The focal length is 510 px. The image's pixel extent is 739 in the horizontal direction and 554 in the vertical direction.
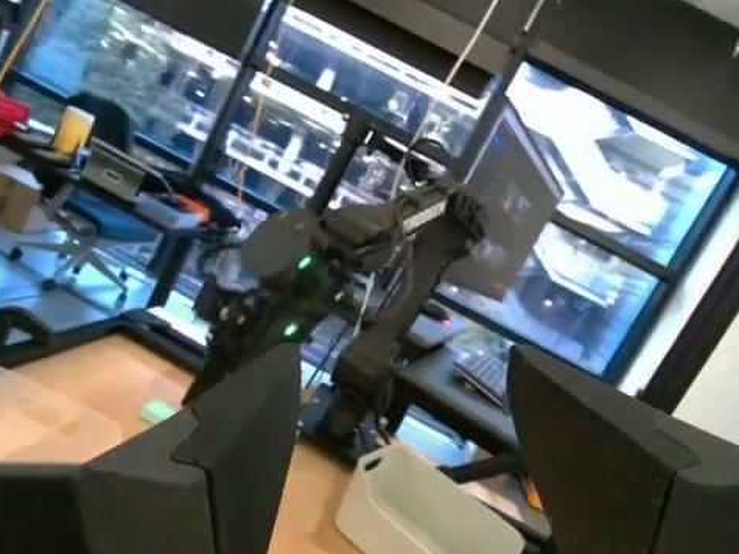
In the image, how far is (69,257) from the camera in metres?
2.964

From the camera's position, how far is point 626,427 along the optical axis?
0.224 ft

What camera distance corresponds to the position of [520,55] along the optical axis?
325.5cm

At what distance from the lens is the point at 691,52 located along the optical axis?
3.125m

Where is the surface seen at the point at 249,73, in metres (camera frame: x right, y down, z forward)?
(-0.827, -1.397, 3.444)

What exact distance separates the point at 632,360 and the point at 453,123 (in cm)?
203.0

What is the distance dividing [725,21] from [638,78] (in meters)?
0.550

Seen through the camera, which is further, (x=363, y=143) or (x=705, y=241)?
(x=705, y=241)

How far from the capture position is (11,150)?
1980 mm

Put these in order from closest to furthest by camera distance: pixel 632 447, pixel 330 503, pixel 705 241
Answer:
pixel 632 447 < pixel 330 503 < pixel 705 241

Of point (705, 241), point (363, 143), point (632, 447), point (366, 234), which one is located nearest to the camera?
point (632, 447)

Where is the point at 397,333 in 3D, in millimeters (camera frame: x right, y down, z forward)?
(41, 84, 745)

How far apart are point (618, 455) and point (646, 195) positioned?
3857mm

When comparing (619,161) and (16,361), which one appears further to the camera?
(619,161)

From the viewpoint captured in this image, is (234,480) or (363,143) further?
(363,143)

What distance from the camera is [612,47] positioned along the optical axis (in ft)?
10.409

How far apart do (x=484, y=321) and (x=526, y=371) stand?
361.8 centimetres

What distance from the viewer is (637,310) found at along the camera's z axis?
3.509 metres

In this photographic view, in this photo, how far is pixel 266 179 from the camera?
3.569m

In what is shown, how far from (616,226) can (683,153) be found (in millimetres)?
622

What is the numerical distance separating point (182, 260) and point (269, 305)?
78.43 inches

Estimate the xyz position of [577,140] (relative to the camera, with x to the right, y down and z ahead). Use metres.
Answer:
(1.403, -0.917, 3.417)

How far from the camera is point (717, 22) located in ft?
10.152
